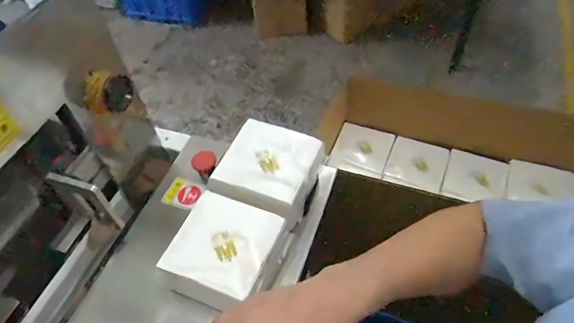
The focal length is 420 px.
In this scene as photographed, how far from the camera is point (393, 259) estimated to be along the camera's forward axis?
393mm

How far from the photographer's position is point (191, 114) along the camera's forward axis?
1.926 metres

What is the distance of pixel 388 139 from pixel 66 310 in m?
0.679

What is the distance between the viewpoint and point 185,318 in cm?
67.7

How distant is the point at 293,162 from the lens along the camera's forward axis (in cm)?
56.1

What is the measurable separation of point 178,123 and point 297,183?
1461 millimetres

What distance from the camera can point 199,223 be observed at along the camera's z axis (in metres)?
0.510

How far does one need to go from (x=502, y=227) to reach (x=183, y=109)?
5.589 ft

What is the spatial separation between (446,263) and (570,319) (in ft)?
0.322

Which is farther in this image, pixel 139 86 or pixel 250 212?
pixel 139 86

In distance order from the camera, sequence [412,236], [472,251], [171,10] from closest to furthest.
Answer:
[472,251] → [412,236] → [171,10]

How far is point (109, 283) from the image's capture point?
65.9 centimetres

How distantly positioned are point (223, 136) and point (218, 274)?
1.341 metres

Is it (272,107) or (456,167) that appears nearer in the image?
(456,167)

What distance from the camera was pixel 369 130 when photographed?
0.920 metres

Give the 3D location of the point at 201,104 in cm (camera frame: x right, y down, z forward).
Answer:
(-39.7, -26.4, 192.4)

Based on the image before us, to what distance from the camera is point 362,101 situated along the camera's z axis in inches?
48.35

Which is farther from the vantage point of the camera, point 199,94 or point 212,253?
point 199,94

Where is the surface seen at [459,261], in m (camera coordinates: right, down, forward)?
(0.157, 0.091, 0.376)

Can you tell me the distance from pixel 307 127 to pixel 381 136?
974 mm

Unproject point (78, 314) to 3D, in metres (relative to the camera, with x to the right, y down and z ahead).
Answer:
(-0.315, 0.231, 0.627)

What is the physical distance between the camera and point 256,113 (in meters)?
1.872

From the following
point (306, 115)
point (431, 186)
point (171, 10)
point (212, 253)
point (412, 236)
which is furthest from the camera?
point (171, 10)
